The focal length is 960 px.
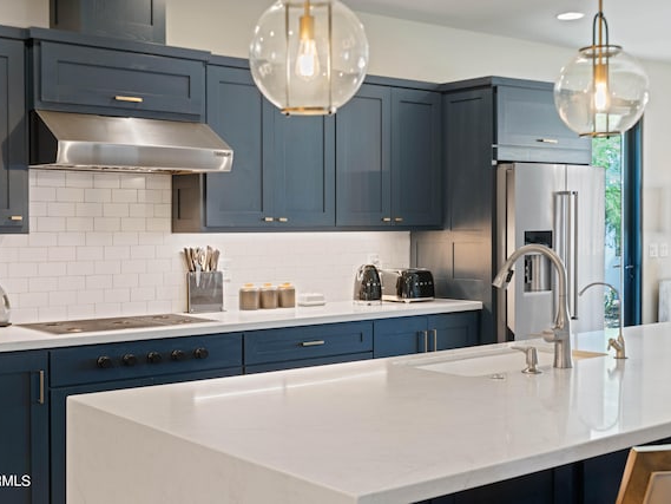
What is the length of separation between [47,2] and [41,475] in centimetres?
233

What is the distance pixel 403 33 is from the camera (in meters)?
6.40

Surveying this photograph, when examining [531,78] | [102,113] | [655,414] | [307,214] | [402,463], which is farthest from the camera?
[531,78]

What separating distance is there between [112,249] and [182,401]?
254 cm

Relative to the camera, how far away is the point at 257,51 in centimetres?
244

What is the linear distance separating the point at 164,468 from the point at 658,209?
6.64m

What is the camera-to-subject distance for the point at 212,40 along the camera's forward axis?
17.9 ft

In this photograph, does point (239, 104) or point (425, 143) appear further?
point (425, 143)

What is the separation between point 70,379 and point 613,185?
5.27m

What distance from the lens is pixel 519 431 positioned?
7.48 ft

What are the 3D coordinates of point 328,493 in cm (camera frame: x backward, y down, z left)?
(-180, 45, 1)

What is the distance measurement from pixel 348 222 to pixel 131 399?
313 cm

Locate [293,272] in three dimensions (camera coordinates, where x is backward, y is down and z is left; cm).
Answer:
(-587, 12, 26)

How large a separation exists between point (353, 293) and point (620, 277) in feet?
9.48

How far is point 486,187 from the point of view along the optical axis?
19.5ft

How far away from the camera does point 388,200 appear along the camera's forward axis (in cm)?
595

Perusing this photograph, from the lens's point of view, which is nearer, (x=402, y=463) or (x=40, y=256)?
(x=402, y=463)

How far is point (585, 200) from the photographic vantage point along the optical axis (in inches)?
243

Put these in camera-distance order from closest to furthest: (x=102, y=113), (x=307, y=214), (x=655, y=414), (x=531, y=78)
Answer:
(x=655, y=414) < (x=102, y=113) < (x=307, y=214) < (x=531, y=78)

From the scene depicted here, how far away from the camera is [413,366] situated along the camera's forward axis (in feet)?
11.2

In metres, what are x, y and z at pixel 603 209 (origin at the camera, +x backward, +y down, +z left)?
(-6.28, -0.28, -1.74)

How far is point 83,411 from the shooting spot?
267cm
